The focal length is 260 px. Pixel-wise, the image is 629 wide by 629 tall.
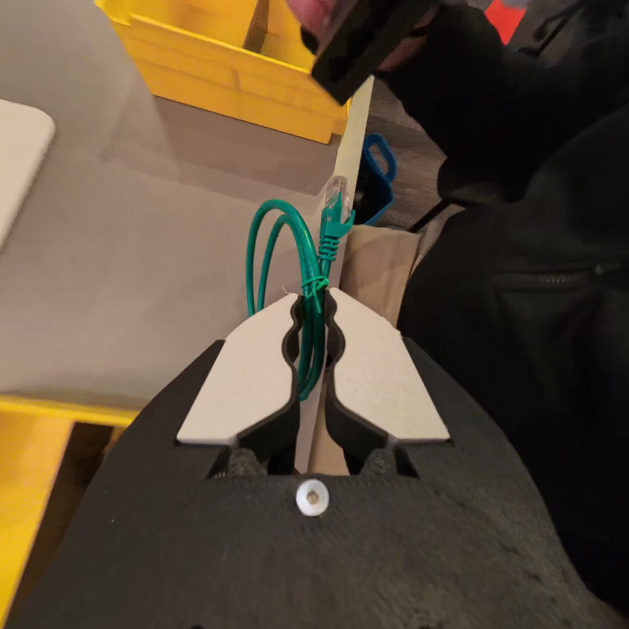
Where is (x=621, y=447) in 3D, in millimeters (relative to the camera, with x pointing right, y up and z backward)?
(198, -86, -170)

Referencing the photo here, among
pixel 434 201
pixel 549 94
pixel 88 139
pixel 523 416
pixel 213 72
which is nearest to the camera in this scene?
pixel 523 416

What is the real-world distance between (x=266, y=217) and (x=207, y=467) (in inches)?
14.23

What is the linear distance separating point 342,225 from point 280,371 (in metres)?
0.09

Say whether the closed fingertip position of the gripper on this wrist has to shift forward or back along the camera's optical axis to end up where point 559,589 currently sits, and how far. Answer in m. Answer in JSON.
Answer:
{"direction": "back", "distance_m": 0.101}

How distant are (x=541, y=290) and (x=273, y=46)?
537 millimetres

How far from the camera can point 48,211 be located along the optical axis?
12.88 inches

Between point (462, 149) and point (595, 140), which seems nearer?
point (595, 140)

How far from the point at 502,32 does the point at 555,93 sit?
4.297 feet

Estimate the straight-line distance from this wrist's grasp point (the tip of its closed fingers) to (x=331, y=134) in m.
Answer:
0.36

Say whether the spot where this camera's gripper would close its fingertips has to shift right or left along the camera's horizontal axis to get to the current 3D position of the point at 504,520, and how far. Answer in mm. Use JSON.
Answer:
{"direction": "right", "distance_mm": 35}

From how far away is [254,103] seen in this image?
0.36m

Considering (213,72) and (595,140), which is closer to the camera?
(595,140)

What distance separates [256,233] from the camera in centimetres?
20.8

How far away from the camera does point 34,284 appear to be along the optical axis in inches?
12.11

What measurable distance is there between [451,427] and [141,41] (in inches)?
19.11

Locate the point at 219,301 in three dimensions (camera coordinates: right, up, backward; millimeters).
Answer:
(-122, 17, -338)

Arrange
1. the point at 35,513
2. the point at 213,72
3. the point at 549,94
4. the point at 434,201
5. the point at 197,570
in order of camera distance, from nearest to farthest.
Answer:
the point at 197,570 → the point at 35,513 → the point at 549,94 → the point at 213,72 → the point at 434,201

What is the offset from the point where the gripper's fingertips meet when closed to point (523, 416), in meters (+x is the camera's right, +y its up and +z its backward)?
(0.173, -0.095, -0.076)

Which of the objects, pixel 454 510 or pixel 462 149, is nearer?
pixel 454 510

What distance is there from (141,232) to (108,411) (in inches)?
8.64

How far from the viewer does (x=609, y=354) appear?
0.17m

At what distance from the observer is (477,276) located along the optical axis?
25.4 cm

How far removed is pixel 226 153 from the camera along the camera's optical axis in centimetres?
38.3

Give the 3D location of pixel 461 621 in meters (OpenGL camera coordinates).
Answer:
(0.020, -0.043, -0.036)

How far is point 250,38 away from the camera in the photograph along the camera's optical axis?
0.36 metres

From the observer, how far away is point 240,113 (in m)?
0.38
